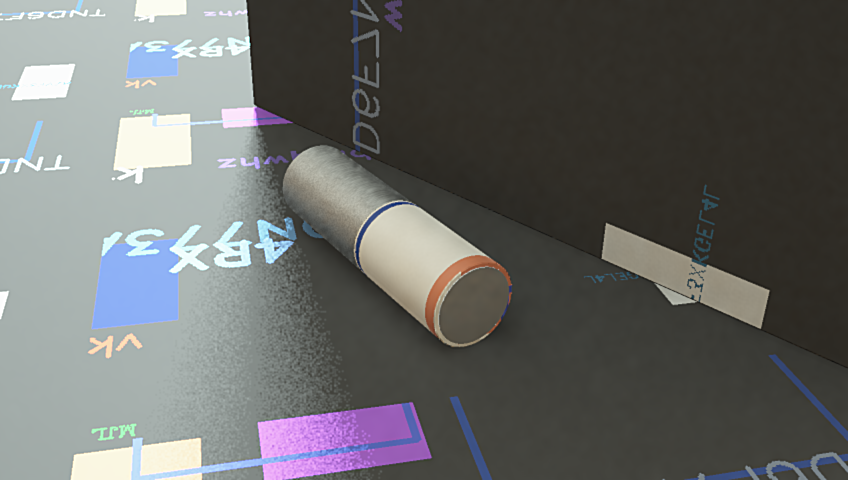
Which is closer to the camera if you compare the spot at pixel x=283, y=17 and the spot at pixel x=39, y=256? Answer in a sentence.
Checking the spot at pixel x=283, y=17 against the spot at pixel x=39, y=256, the one with less depth is the spot at pixel x=39, y=256.

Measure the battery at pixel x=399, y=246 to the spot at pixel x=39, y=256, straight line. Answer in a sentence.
The 3D distance between the battery at pixel x=399, y=246 and the spot at pixel x=39, y=256 comes to 8.5 cm.

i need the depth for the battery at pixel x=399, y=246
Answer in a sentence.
Seen from the camera, the battery at pixel x=399, y=246 lies at a depth of 18.5 cm.

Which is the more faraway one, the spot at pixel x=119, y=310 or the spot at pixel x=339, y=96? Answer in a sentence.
Seen from the camera, of the spot at pixel x=119, y=310 and the spot at pixel x=339, y=96 the further one is the spot at pixel x=339, y=96.

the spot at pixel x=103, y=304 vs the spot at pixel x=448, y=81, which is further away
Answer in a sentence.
Of the spot at pixel x=103, y=304 and the spot at pixel x=448, y=81, the more remote from the camera is the spot at pixel x=448, y=81.

